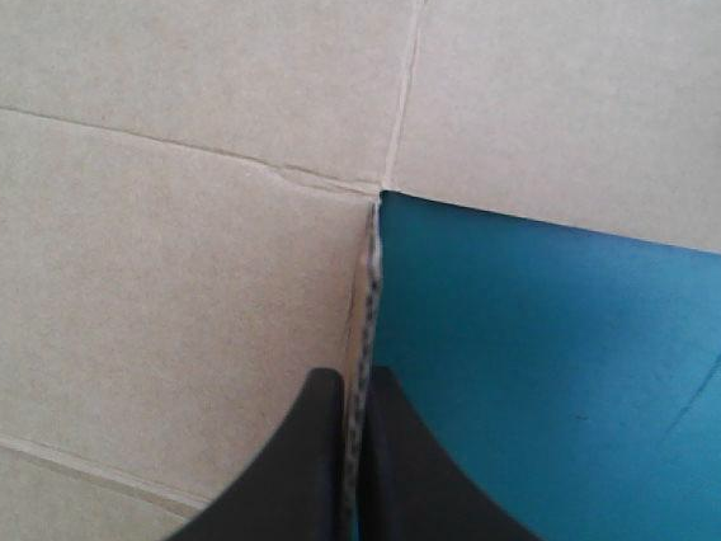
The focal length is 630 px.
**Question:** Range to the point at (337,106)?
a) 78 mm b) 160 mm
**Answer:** b

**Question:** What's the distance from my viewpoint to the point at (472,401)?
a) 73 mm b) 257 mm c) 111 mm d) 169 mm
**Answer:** d

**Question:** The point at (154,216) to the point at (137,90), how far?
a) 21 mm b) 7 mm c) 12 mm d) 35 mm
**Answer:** d

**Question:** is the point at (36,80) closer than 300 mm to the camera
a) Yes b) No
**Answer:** a

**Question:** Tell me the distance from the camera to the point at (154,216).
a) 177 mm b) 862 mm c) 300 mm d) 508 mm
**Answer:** a

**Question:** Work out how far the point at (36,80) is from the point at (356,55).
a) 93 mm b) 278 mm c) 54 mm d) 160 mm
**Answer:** a

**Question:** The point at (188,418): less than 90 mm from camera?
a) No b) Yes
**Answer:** a

